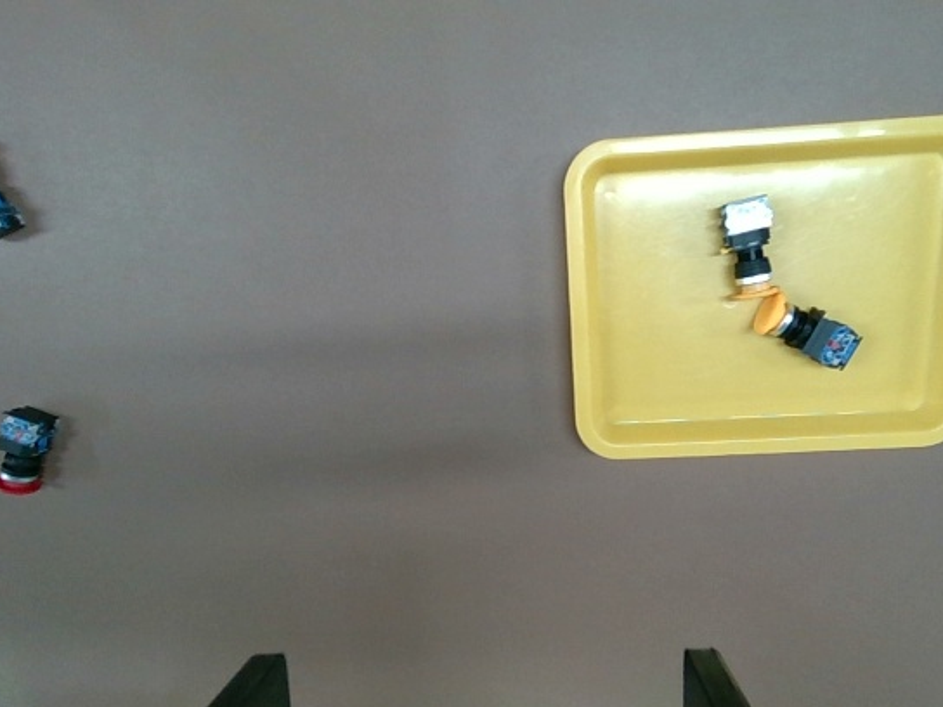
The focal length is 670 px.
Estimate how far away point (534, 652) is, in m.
0.680
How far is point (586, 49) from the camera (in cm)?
52.6
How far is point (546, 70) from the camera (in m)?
0.532
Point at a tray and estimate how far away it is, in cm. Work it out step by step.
Position in the image: (883, 203)
Endpoints: (780, 128), (794, 448)
Size in pixels = √((794 − 780)² + (448 − 128)²) = 320 px
Physical size ≈ 26.1 cm
Depth = focal length × physical size / size in pixels = 670 × 26.1 / 320 = 54.6 cm
